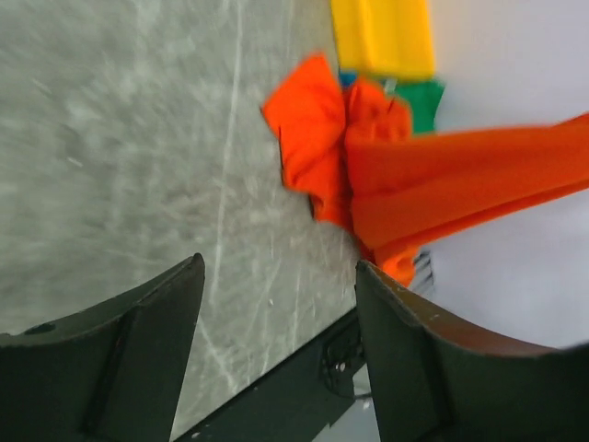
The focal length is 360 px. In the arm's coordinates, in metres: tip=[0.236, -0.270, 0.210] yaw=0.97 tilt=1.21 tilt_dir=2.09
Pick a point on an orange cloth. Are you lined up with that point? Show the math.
Orange cloth: at (455, 180)
Where the gripper would land if lowered vertically: (94, 264)
Error right in the image ~ 0.229 m
Error up in the image ~ 0.080 m
Image right, in the arm's axes = (cos(yaw), sin(yaw)) = (cos(0.97), sin(0.97)) = (0.565, 0.825)
Image up, in the arm's axes = (-sin(yaw), cos(yaw)) = (-0.825, 0.565)
Move = error right * image right + error up * image up = 0.229 * (0.565, 0.825) + 0.080 * (-0.825, 0.565) = (0.063, 0.234) m
Goal = tip + move = (0.236, -0.270) + (0.063, 0.234) = (0.299, -0.036) m
Distance to move = sqrt(0.063**2 + 0.234**2) = 0.242 m
Lined up (within 0.02 m)? 0.242 >= 0.02, so no
